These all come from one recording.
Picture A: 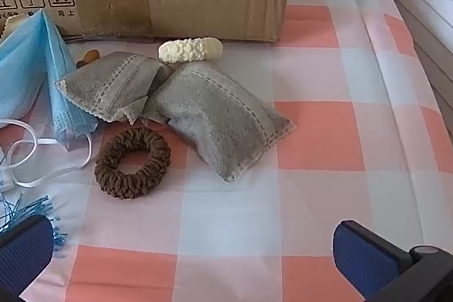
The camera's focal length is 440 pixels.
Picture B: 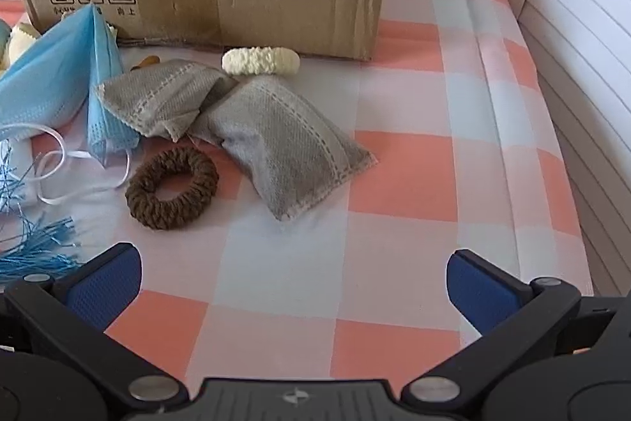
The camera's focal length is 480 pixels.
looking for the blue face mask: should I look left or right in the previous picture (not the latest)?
Left

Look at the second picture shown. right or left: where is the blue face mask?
Left

